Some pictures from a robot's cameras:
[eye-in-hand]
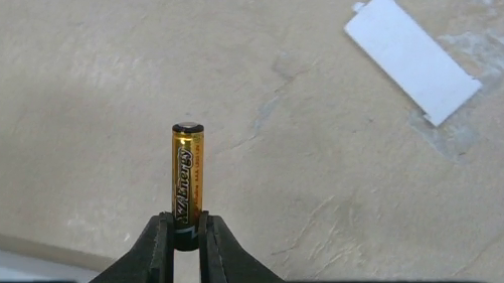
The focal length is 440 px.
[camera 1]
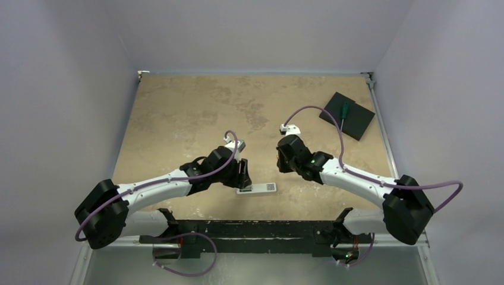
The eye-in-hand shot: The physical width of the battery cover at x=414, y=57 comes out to 2.4 cm.
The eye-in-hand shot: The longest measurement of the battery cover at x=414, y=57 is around 6.4 cm.
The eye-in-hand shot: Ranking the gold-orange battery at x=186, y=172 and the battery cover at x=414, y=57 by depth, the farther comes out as the battery cover.
